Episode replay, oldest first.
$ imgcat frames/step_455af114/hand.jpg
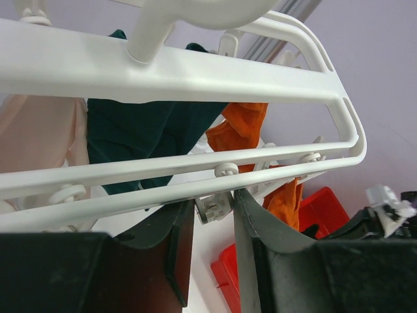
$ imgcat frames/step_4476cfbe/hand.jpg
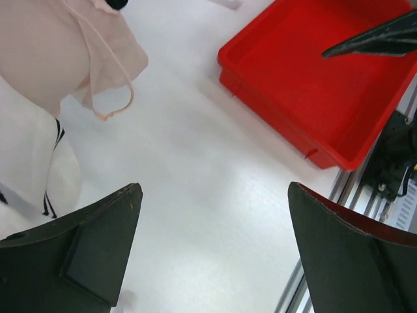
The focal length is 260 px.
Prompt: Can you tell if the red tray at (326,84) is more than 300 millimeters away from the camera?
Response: yes

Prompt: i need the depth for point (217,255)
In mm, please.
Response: 394

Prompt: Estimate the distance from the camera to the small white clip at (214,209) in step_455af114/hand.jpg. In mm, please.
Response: 139

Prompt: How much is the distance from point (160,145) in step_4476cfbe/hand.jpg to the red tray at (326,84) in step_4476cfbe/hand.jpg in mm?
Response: 370

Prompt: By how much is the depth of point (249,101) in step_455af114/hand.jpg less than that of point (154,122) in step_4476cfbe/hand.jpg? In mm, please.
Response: 286

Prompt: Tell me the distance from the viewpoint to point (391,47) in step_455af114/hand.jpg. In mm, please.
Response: 536

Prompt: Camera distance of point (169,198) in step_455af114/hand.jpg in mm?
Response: 106

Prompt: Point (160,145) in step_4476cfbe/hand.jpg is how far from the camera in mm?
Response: 427

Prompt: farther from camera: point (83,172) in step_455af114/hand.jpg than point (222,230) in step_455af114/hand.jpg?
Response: no

